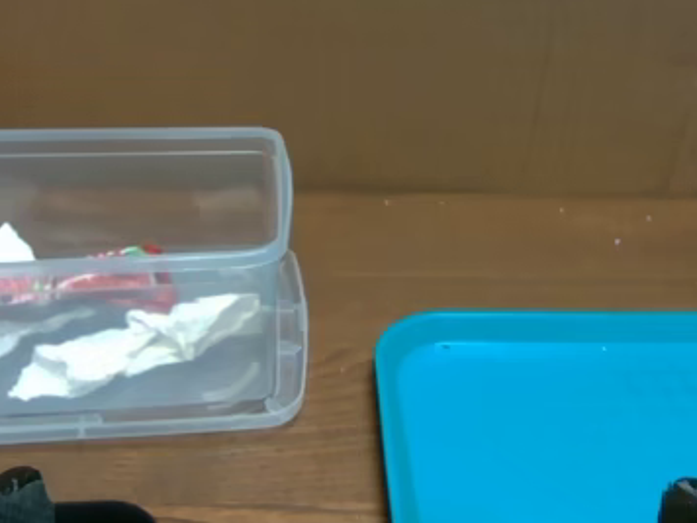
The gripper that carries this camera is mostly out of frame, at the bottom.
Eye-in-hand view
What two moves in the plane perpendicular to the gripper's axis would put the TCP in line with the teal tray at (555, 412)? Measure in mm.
Right by 108mm, then down by 149mm.
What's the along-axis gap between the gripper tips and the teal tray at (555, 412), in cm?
About 21.3cm.
